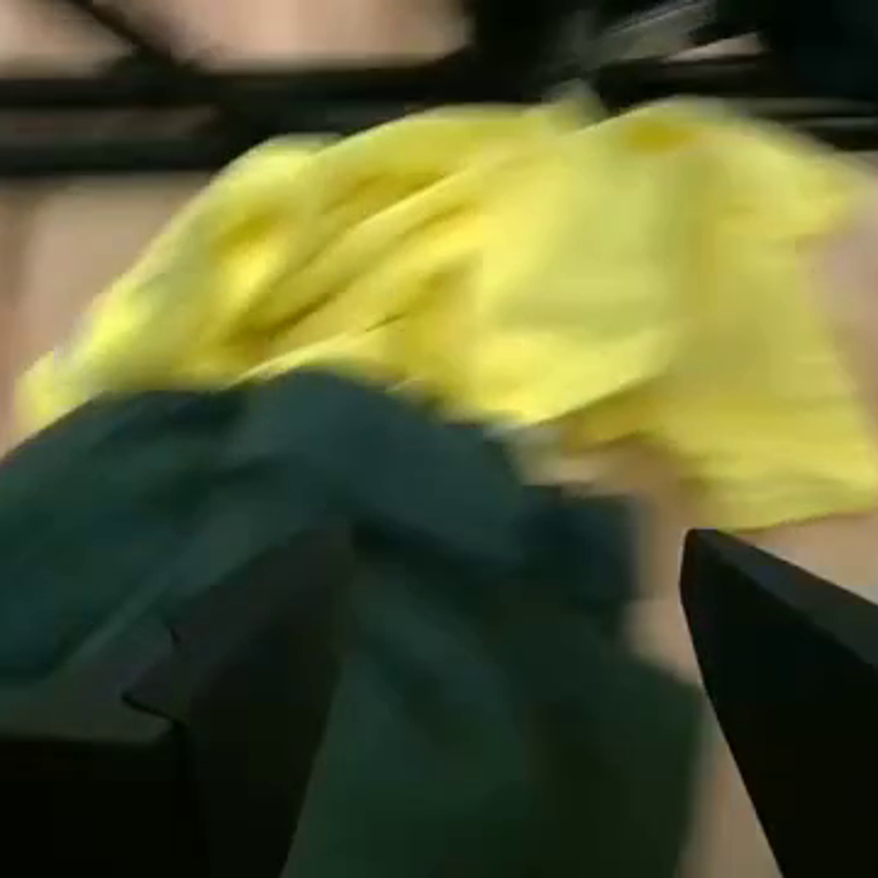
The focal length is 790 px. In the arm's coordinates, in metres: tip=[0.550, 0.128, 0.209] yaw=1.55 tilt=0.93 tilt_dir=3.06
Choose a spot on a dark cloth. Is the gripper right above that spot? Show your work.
Dark cloth: pixel (506, 752)
Where the gripper would land: (437, 778)
Error right in the picture ≈ 0.023 m
Error up in the picture ≈ 0.010 m
Picture right, in the arm's axes = (cos(yaw), sin(yaw)) = (cos(1.55), sin(1.55)) = (0.021, 1.000)
Picture up, in the arm's axes = (-sin(yaw), cos(yaw)) = (-1.000, 0.021)
Move = error right × picture right + error up × picture up = 0.023 × (0.021, 1.000) + 0.010 × (-1.000, 0.021) = (-0.010, 0.023) m
New position = tip + move = (0.550, 0.128) + (-0.010, 0.023) = (0.540, 0.151) m
Distance to move = √((-0.010)² + 0.023²) = 0.025 m
Lined up (within 0.02 m)? 0.025 ≥ 0.02, so no
